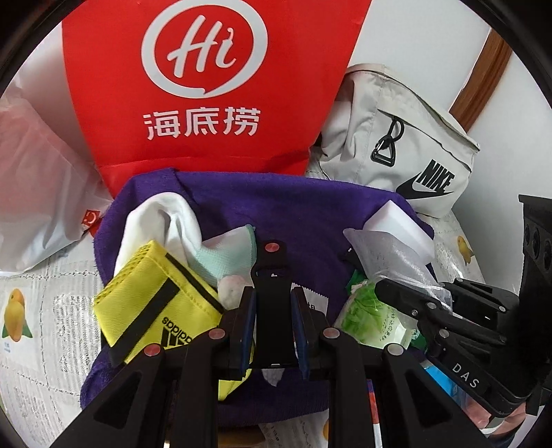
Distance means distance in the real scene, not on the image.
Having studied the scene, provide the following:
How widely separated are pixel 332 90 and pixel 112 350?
0.786 ft

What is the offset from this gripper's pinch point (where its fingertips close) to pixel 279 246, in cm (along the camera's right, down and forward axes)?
(0.6, -3.0, 2.0)

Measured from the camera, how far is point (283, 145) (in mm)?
185

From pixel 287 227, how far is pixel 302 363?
154mm

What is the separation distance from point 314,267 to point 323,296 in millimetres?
30

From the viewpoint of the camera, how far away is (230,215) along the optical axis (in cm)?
20.4

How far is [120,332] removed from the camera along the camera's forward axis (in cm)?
8.4

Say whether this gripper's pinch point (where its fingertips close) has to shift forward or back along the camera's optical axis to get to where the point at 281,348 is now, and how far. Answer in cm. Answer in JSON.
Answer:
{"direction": "back", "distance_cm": 2.4}

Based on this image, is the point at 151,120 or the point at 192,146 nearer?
the point at 151,120

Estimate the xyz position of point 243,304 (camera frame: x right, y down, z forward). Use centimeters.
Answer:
(-1.5, 3.3, 10.3)

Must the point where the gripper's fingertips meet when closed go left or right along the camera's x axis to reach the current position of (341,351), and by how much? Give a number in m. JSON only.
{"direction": "right", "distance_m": 0.026}

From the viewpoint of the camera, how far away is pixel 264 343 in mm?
108

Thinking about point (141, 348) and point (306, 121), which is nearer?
point (141, 348)

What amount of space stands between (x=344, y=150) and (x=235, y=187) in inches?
5.71

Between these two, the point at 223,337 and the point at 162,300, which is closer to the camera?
the point at 223,337

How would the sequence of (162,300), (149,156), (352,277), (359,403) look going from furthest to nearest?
(352,277) > (149,156) > (162,300) > (359,403)

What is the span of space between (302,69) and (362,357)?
0.181 m

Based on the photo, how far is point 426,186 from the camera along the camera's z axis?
239mm

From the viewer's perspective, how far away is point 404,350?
0.204 ft

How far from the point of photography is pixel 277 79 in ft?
0.407

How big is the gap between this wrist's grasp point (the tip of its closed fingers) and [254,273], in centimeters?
1.8

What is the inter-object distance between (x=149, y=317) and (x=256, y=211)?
5.71 inches

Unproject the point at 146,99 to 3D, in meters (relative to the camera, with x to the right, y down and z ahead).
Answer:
(-0.093, -0.104, 0.111)

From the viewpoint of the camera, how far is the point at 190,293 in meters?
0.122

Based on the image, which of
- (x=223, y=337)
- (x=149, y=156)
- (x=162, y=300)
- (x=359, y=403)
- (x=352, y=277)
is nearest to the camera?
(x=359, y=403)

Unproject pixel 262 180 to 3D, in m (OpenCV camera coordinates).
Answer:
(-0.010, -0.058, 0.203)

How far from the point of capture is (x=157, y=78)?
99 mm
